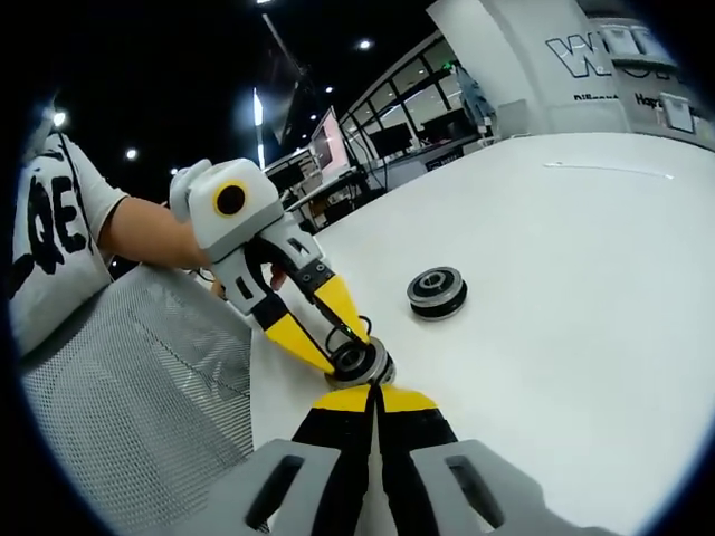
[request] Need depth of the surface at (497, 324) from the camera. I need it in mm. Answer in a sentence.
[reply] In camera coordinates, the surface at (497, 324) has a depth of 127 millimetres.
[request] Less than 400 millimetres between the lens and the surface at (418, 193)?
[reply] No.
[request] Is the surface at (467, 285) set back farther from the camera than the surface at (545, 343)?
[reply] Yes.
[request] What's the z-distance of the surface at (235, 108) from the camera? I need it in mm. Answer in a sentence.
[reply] From the lens, the surface at (235, 108) is about 2436 millimetres away.
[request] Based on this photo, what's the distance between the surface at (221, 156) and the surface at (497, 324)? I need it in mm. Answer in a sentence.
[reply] A string stretched from the surface at (221, 156) to the surface at (497, 324) would measure 4815 millimetres.
